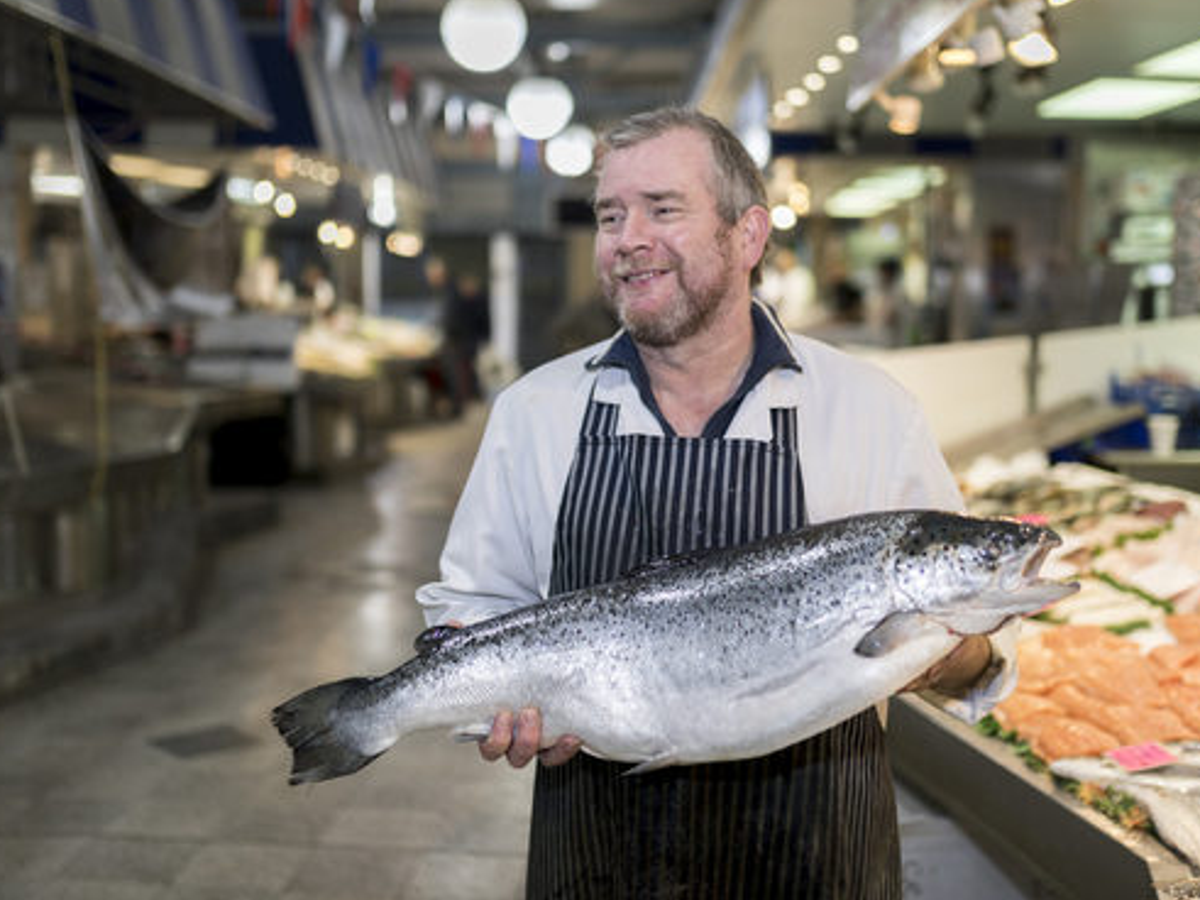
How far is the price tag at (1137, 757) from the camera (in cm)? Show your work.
Edge pixels: (1110, 762), (1174, 753)
Actual size ≈ 16.2 cm
Apparent size = √((1174 − 1110)² + (762 − 753)²) = 65 px
Focal length ≈ 1310 px
Distance = focal length × actual size / apparent size = 1310 × 16.2 / 65 = 326.5 cm
